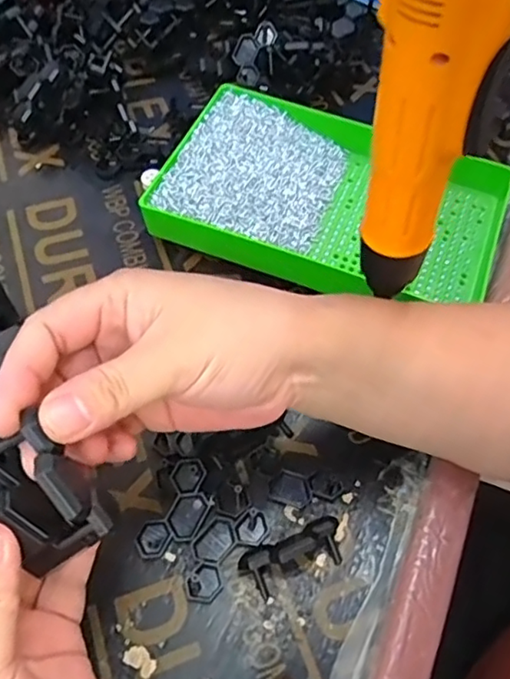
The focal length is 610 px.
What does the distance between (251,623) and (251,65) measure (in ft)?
1.493

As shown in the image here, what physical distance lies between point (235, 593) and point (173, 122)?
0.378m

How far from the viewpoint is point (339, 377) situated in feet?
0.912

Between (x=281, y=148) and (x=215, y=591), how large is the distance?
31.8cm

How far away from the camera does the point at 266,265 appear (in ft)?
1.383

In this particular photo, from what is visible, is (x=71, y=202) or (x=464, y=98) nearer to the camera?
(x=464, y=98)

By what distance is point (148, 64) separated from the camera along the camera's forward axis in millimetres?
564

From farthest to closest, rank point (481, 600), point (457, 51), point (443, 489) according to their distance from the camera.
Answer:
1. point (481, 600)
2. point (443, 489)
3. point (457, 51)

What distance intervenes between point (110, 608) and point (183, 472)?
0.262 feet

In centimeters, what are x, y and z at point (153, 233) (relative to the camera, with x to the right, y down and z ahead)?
(-7.4, -7.8, 44.8)

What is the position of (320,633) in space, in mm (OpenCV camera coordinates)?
(36, 157, 325)

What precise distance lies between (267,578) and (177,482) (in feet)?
0.242

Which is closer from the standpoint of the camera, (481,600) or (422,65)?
(422,65)

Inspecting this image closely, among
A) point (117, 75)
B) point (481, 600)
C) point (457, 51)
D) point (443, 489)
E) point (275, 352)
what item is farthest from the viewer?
point (117, 75)

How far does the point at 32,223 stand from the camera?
18.42 inches

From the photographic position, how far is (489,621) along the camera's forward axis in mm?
446

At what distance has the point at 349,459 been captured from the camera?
0.374 meters

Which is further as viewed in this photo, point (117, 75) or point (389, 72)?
point (117, 75)

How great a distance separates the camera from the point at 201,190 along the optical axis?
43.9 centimetres

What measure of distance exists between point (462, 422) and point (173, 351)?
6.24 inches

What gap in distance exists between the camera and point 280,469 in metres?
0.369

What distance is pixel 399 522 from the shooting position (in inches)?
13.90

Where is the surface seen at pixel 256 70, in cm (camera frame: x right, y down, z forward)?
(0.2, -24.6, 54.8)
